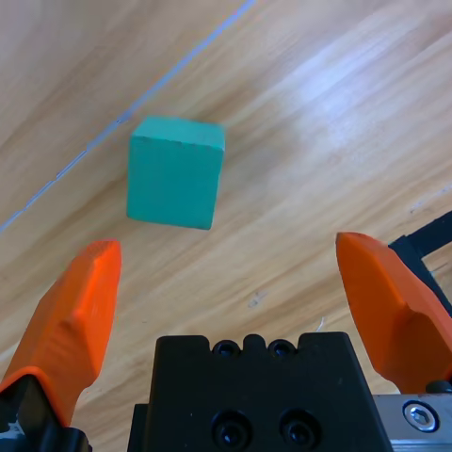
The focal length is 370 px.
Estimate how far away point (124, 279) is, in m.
0.240
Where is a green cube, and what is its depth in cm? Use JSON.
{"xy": [176, 154], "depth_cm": 15.6}
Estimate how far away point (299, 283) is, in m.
0.237
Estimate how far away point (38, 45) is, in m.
0.175
